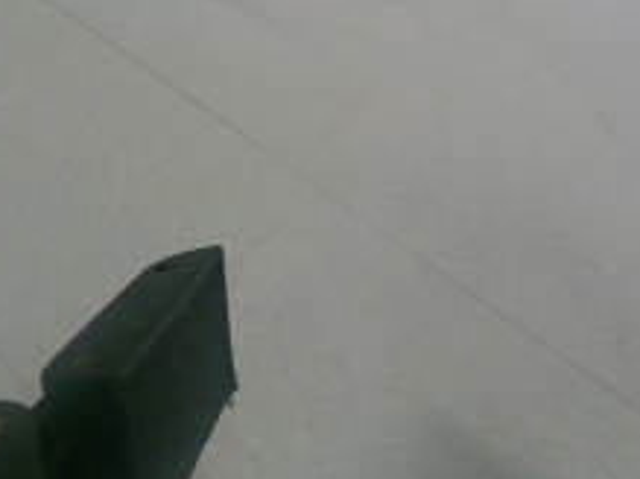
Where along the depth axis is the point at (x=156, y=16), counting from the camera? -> 25.7 cm.
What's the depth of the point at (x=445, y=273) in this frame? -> 17.6 cm.
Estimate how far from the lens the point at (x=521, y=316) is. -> 16.6 cm.
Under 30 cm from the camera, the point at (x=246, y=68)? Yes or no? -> Yes.
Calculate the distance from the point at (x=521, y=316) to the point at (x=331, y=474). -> 6.5 cm.
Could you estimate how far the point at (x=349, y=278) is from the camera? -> 17.8 cm.
